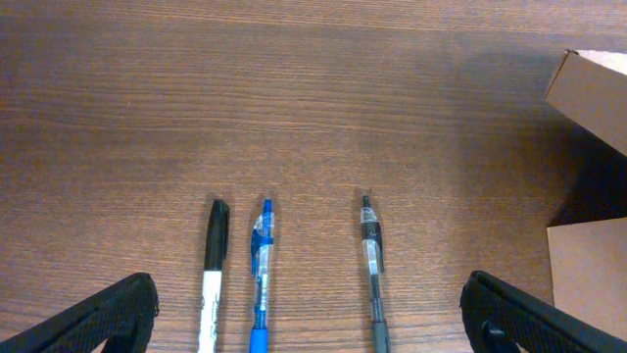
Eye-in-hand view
If the photo were rotated 90 degrees counterclockwise, would the black marker at pixel (213,275) appear below or above the slim black pen at pixel (371,265)? below
If the arm slides the black marker at pixel (213,275) to the right in the image, does that move it away from or toward the slim black pen at pixel (371,265)? toward
